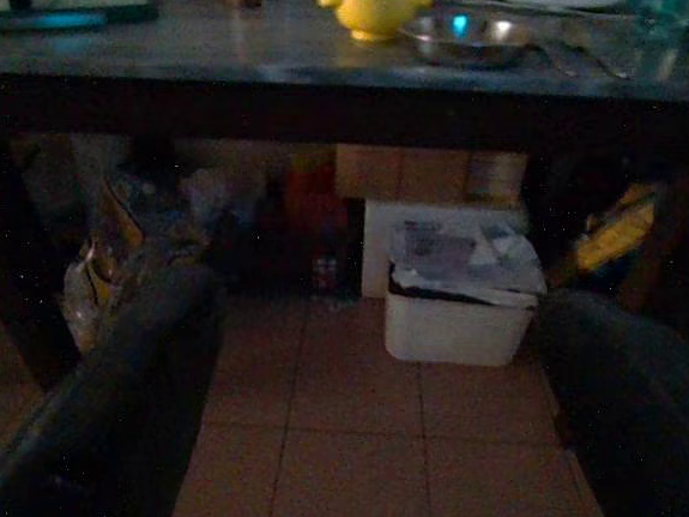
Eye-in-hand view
Using depth, how far is the point at (277,210) from the point at (550,340)? Answer in inches. Answer in a sentence.
=> In the real scene, the point at (277,210) and the point at (550,340) are separated by 43.3 inches, point to point.
Using depth, how far is the point at (133,16) from the point at (639,181)? Answer in inches. Answer in a sentence.
=> In the real scene, the point at (133,16) and the point at (639,181) are separated by 35.1 inches, point to point.
Using depth, how far is the point at (378,510) from the point at (118,328)? Answer in inches. Answer in a sentence.
=> In the real scene, the point at (378,510) and the point at (118,328) are separated by 34.7 inches, point to point.
Of the point at (277,210) and the point at (133,16), which is a longer way from the camera? Answer in a sentence.
=> For the point at (277,210) versus the point at (133,16), the deeper object is the point at (277,210).
Estimate the distance between the camera and the point at (118,328). Answer in inches. Use a full sentence.
=> The camera's distance to the point at (118,328) comes out to 2.9 inches.
The point at (550,340) is how far from the camera? Answer in inches. Answer in a sentence.
=> The point at (550,340) lies at roughly 3.7 inches from the camera.
From the camera, how far is the point at (423,64)? Answer in inches. Answer in a sentence.
=> The point at (423,64) has a depth from the camera of 20.6 inches.
the depth at the point at (639,181)? Answer in inches. Answer in a sentence.
=> The distance from the camera to the point at (639,181) is 35.6 inches.
